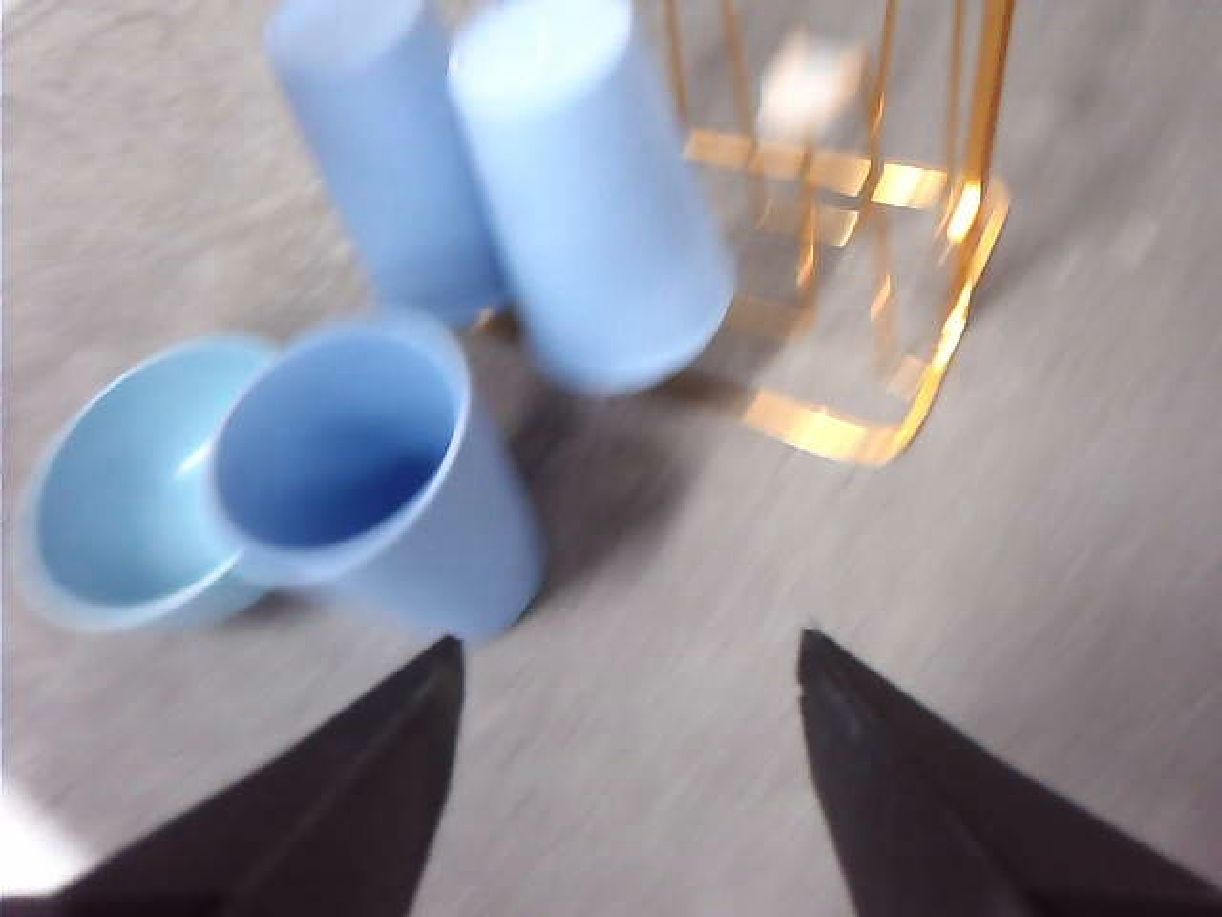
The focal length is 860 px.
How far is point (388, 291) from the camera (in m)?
0.34
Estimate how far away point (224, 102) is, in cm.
55.8
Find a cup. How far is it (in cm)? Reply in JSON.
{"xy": [367, 486], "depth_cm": 31.8}
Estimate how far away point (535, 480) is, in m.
0.36
